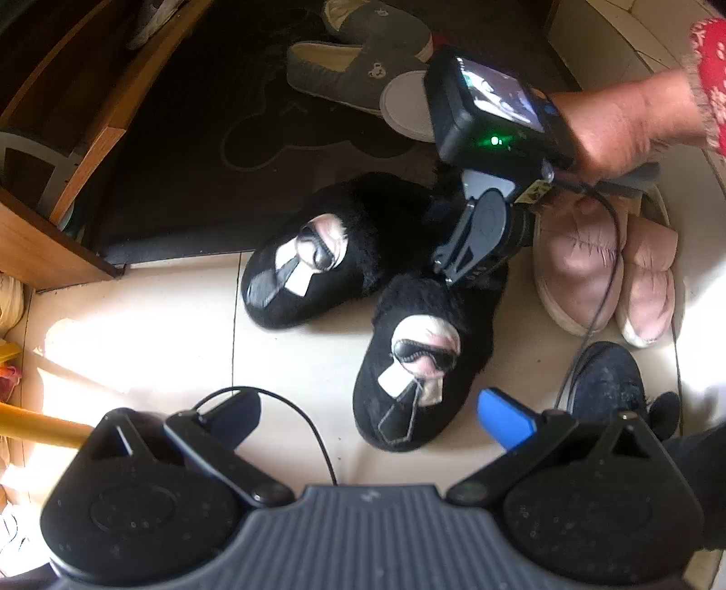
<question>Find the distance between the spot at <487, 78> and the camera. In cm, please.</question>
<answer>14.6 cm</answer>
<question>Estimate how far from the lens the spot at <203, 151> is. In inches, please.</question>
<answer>16.4 in</answer>
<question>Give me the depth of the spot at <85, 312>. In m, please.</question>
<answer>0.359 m</answer>
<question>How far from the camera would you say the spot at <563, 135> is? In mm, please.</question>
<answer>145 mm</answer>
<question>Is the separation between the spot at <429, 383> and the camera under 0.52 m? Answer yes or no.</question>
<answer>yes</answer>
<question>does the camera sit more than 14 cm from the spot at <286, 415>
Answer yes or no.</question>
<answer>yes</answer>
